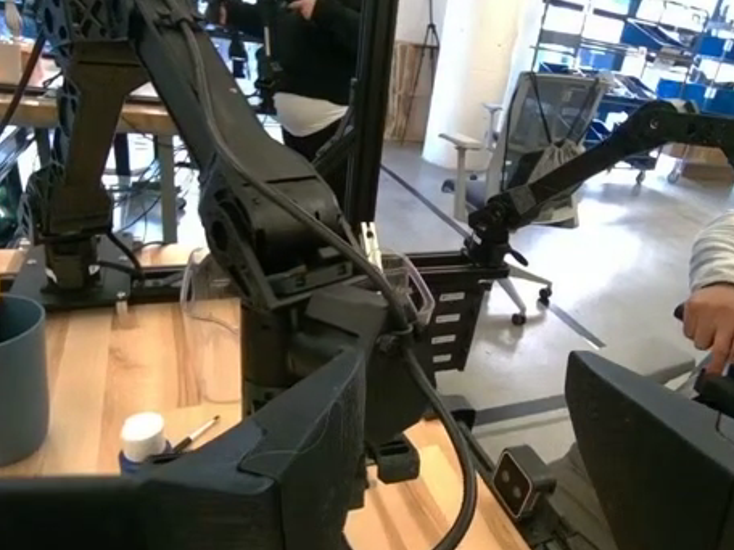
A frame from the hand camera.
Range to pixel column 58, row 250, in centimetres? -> 64.6
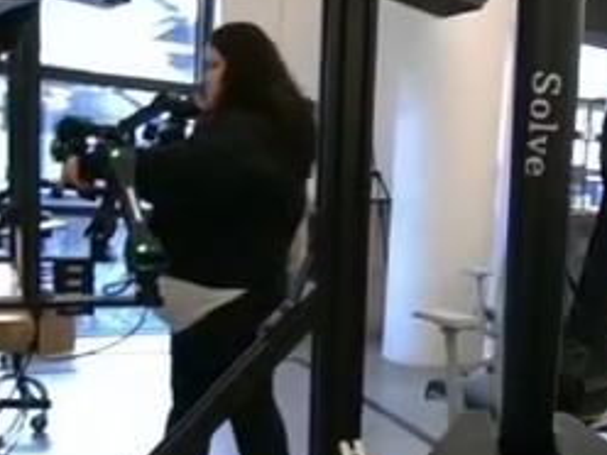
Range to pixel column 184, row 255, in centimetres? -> 193.6
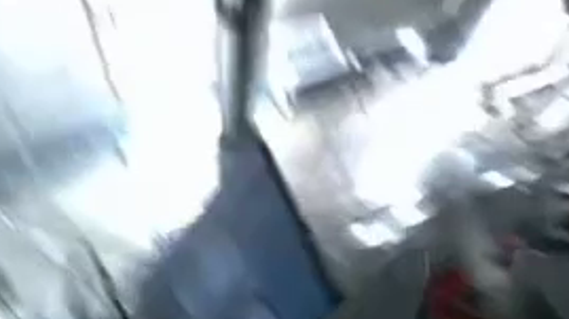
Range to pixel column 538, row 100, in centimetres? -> 551.3
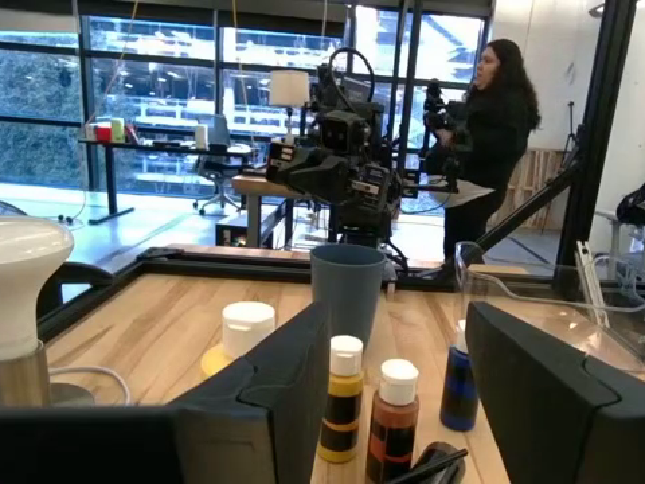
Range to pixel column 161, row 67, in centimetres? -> 447.9
